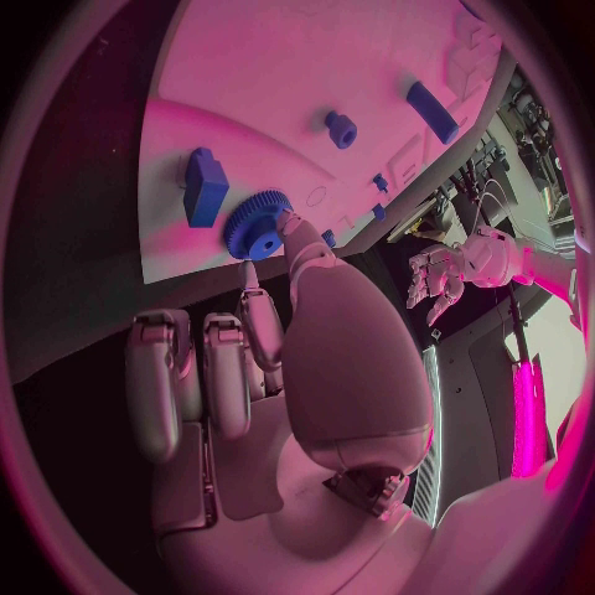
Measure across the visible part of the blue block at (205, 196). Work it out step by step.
Actual size ≈ 3.2 cm
Endpoints: (204, 226), (208, 148)
Apparent size = √((208 - 204)² + (226 - 148)²) = 78 px
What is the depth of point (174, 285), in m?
0.140
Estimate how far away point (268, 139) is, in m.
0.078
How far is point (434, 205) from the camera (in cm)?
111.2
